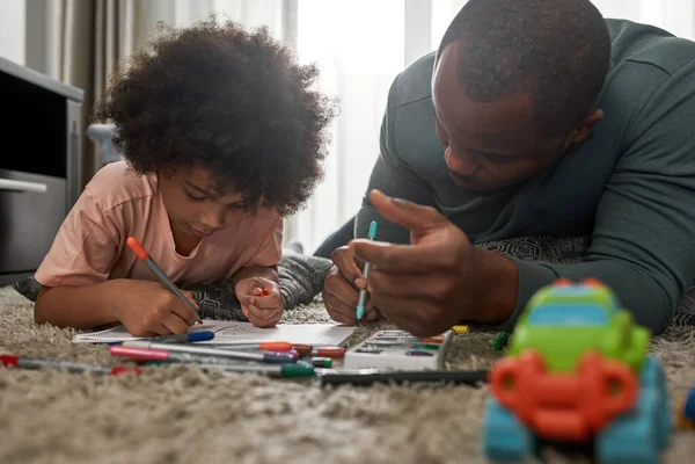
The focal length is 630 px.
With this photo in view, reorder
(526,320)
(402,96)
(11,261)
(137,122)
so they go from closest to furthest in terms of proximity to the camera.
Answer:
1. (526,320)
2. (137,122)
3. (402,96)
4. (11,261)

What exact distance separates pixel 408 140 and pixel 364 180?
4.76 ft

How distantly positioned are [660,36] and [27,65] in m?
2.33

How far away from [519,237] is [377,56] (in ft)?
5.22

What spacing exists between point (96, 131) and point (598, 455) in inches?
72.6

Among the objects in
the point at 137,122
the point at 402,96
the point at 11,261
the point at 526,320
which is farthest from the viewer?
the point at 11,261

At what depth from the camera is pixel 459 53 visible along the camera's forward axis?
0.76m

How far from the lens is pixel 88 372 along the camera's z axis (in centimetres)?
57

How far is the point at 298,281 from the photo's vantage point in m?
1.34

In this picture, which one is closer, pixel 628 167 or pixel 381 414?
pixel 381 414

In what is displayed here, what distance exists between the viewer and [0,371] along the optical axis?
0.58 meters

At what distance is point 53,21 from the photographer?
2.54 metres

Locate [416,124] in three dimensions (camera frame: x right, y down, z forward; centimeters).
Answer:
(12, -19, 110)

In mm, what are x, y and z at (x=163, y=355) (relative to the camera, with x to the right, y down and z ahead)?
(-182, 122, 627)

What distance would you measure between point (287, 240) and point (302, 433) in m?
2.15

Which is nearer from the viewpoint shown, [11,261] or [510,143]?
[510,143]

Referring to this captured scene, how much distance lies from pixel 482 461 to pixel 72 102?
1.86 metres

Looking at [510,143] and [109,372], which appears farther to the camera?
[510,143]

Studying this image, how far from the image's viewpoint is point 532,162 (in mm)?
825

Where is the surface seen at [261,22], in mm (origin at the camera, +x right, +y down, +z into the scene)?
(-349, -846, 2557)

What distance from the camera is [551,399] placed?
34 cm

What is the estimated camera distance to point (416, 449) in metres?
0.39

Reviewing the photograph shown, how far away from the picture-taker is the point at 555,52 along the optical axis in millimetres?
747
